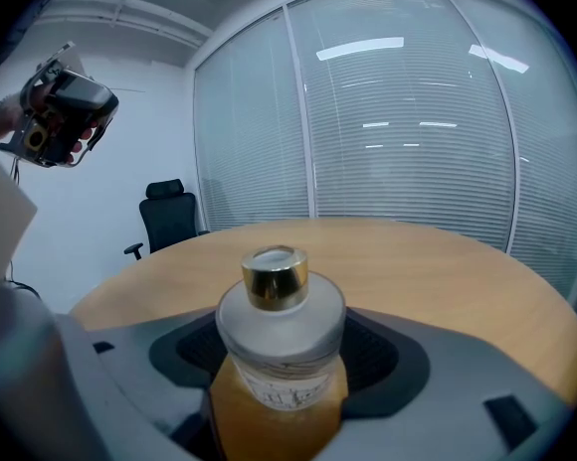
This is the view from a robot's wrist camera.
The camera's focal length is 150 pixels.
> In this photo, does the gold cap seen at <276, 274> lie less than 3.9 centimetres from the point the shot was taken from?
no
> Is the bottle seen at <281, 323> less than 10 centimetres out from the lens?
yes
> Looking at this photo, is the spot at pixel <278, 264> farther from the camera than the spot at pixel <213, 151>?
no
